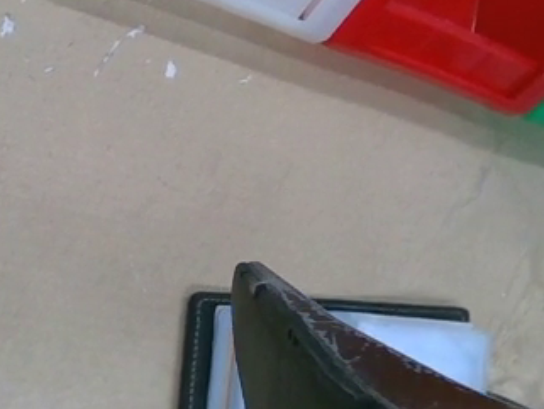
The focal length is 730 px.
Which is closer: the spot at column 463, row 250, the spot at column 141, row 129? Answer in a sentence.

The spot at column 141, row 129 sits closer.

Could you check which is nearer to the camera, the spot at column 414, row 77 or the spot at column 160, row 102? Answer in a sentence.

The nearer one is the spot at column 160, row 102.

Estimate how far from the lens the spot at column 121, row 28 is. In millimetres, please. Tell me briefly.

285 millimetres from the camera.

